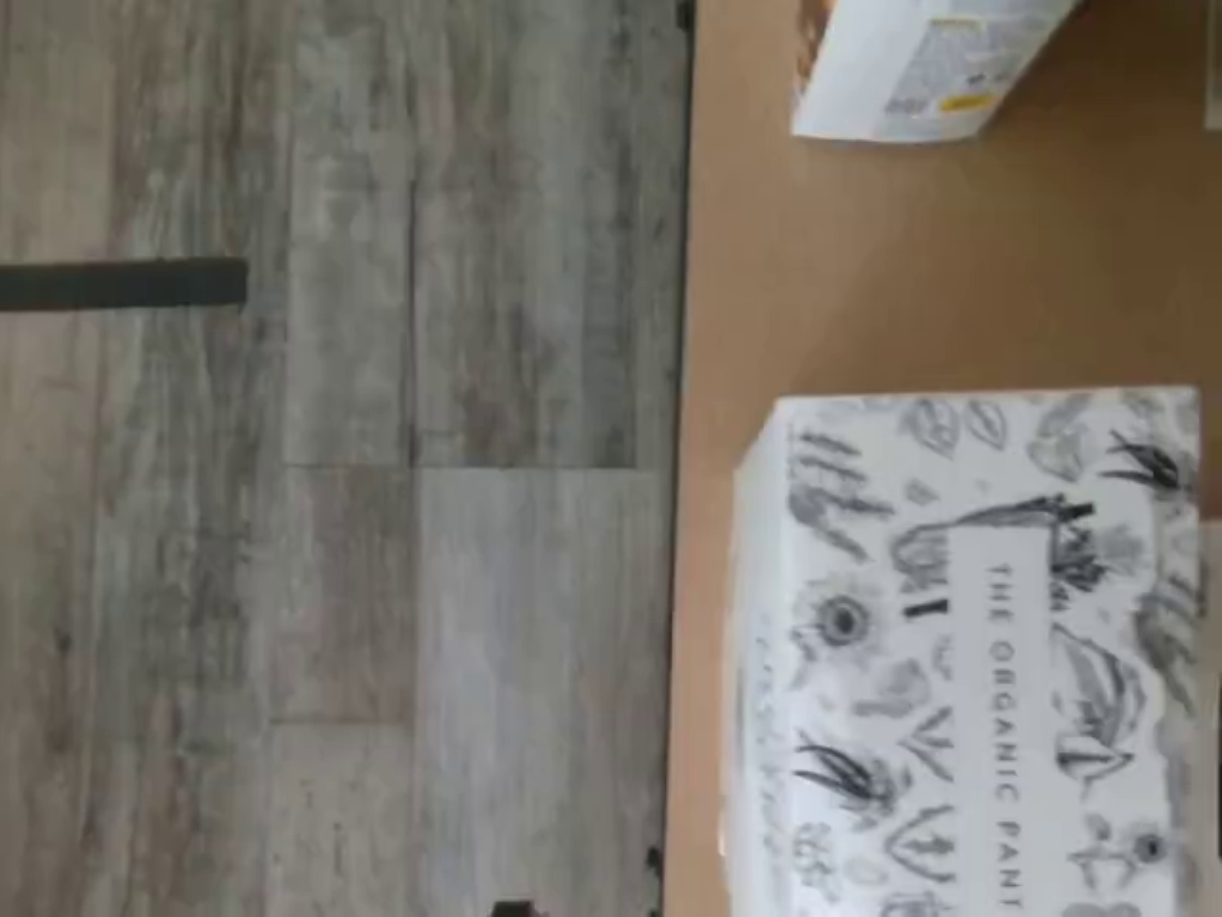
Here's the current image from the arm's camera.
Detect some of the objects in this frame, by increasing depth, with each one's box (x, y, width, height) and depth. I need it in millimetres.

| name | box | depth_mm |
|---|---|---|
| white patterned box | [722, 388, 479, 529] | 171 |
| white carton | [792, 0, 287, 143] | 305 |

